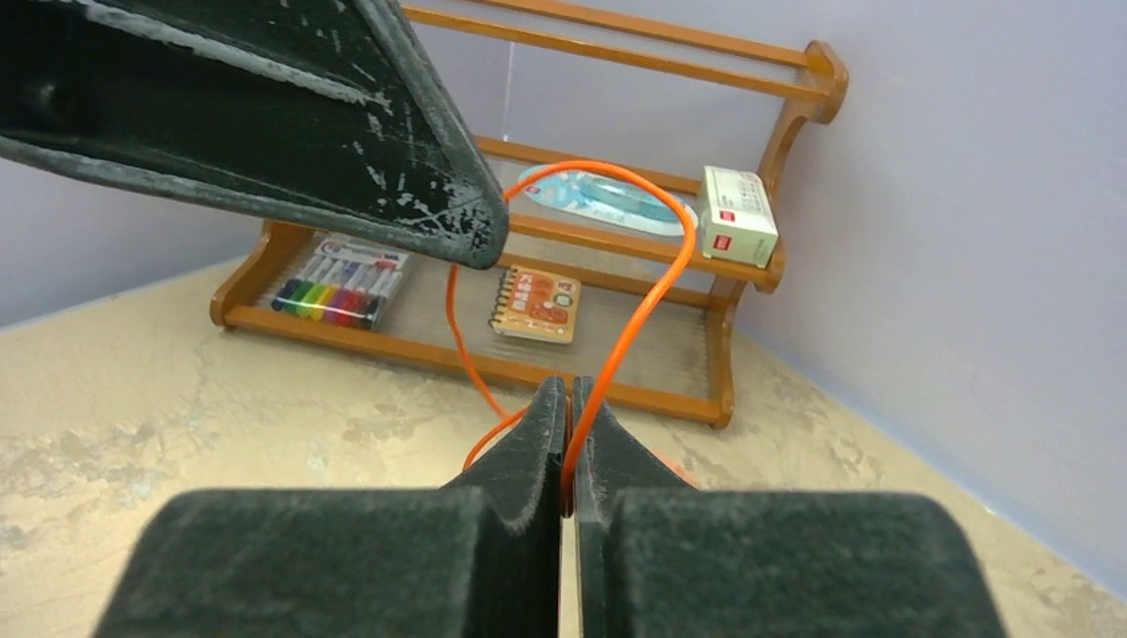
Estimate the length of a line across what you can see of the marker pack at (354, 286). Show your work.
Actual size ≈ 10.1 cm
Opposite edges: (298, 270), (394, 298)
Size in the image = √((394 - 298)² + (298 - 270)²) = 100 px
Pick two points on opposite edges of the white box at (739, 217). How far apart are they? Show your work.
Actual size ≈ 6.1 cm
Opposite edges: (700, 211), (775, 224)
Size in the image = √((775 - 700)² + (224 - 211)²) = 76 px
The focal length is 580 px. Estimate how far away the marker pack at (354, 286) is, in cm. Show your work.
Distance = focal length × actual size / size in the image = 580 × 10.1 / 100 = 58.6 cm
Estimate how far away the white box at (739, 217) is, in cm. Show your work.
Distance = focal length × actual size / size in the image = 580 × 6.1 / 76 = 46.6 cm
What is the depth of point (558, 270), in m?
0.655
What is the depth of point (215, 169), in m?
0.098
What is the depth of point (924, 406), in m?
0.553
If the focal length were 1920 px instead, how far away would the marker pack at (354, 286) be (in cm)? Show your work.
Distance = focal length × actual size / size in the image = 1920 × 10.1 / 100 = 193.9 cm
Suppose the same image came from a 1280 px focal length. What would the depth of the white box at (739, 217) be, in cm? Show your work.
Distance = focal length × actual size / size in the image = 1280 × 6.1 / 76 = 102.7 cm
